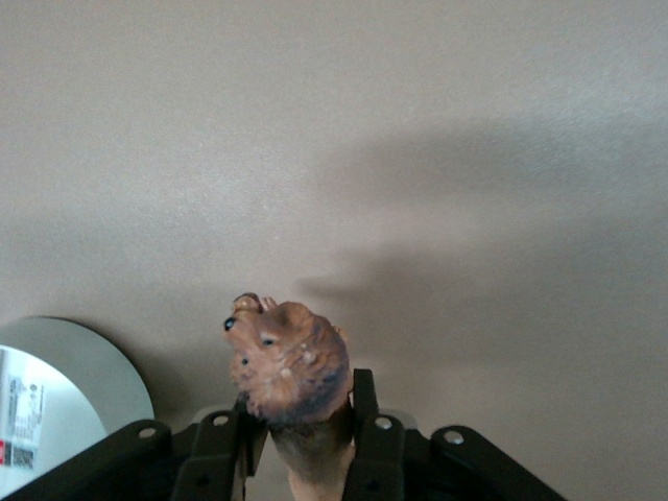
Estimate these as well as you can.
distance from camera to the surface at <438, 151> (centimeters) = 18.9
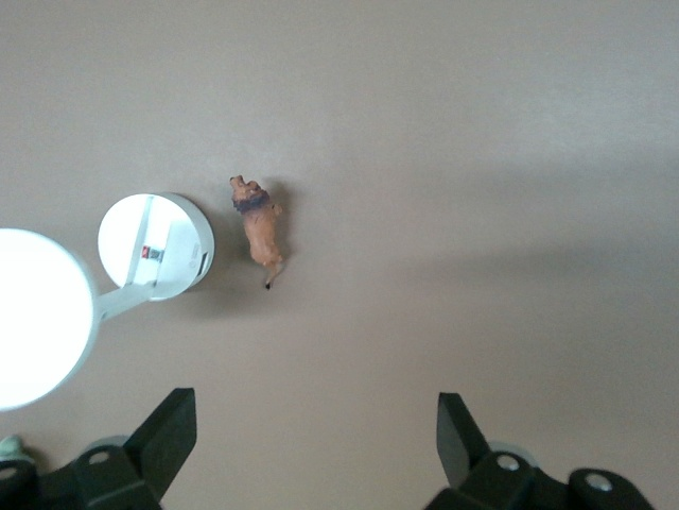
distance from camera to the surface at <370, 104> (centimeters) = 42.8
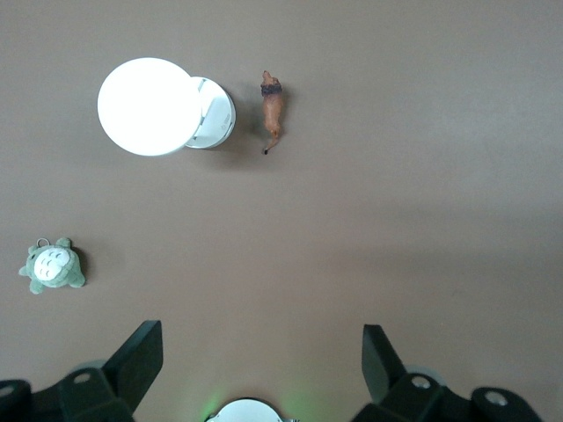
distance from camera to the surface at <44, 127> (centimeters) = 62.1
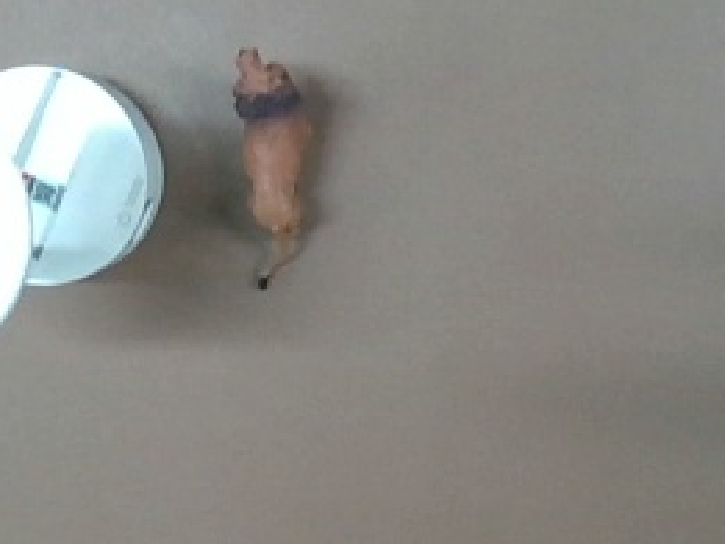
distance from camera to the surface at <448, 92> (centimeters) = 59.6
